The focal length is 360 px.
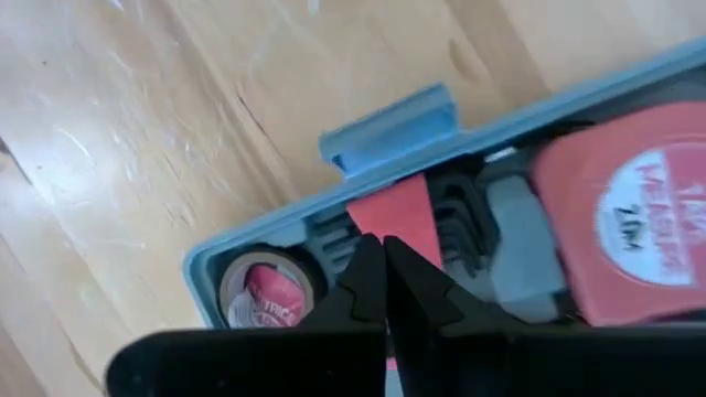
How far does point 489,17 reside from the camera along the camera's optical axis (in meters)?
0.128

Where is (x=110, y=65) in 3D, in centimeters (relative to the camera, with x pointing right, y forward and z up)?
(-11.8, 17.4, 6.6)

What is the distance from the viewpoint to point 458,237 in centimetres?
12.2

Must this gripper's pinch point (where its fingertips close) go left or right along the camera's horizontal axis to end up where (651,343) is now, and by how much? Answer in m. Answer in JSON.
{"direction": "right", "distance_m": 0.020}

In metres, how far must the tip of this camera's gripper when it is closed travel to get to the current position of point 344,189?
0.034

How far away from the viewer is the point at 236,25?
0.502 feet

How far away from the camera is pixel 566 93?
12.0 centimetres

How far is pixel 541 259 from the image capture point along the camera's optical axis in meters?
0.116

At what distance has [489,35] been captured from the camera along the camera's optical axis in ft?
0.422

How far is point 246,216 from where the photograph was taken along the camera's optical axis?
0.167 meters

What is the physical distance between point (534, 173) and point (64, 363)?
27.8 centimetres

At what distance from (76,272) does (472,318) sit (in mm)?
226

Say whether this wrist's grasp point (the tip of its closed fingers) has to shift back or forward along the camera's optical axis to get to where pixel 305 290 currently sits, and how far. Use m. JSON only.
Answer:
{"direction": "forward", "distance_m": 0.029}

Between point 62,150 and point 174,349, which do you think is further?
point 62,150

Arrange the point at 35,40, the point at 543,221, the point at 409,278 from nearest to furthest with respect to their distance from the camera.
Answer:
the point at 409,278 < the point at 543,221 < the point at 35,40

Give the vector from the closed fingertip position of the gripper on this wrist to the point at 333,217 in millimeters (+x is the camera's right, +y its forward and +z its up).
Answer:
(-17, 28, 11)

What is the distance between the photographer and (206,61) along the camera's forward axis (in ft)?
0.523

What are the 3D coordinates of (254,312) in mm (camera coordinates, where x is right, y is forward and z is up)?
(-39, 144, -46)

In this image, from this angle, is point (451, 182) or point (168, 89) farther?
point (168, 89)

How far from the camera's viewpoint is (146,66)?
169 mm

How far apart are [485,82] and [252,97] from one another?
9.7 centimetres

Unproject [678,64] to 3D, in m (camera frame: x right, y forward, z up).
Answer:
(0.103, 0.111, 0.042)

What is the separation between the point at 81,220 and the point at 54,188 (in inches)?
0.92

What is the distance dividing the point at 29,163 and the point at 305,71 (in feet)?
0.557

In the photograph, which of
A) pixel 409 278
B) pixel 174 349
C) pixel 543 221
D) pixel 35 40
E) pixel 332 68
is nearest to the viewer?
pixel 174 349

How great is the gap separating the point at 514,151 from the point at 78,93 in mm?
208

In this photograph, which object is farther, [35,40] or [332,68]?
[35,40]
